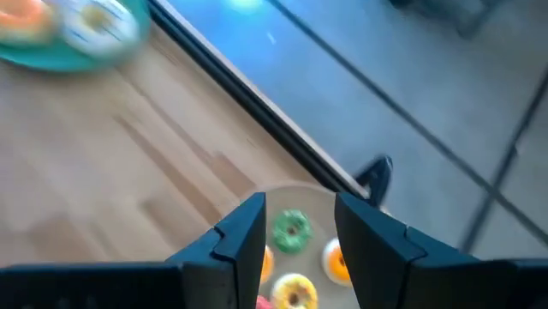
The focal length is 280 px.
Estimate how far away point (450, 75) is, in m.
2.09
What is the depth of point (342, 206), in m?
0.10
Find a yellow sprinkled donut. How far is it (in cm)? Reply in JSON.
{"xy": [294, 295], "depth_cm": 29.1}
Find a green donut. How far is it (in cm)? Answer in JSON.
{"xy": [292, 231], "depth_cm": 31.9}
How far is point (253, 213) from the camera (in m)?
0.09
